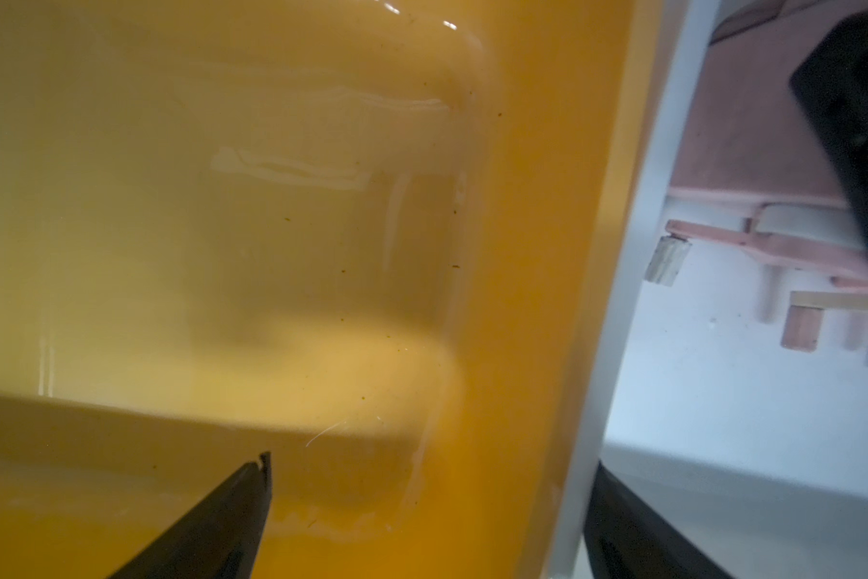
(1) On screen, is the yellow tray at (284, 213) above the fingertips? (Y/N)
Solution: Y.
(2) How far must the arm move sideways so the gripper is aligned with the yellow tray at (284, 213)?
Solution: Approximately 54 millimeters to the left.
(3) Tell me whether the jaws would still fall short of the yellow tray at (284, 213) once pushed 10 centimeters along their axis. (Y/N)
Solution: N.
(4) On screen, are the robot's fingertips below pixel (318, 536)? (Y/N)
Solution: N.
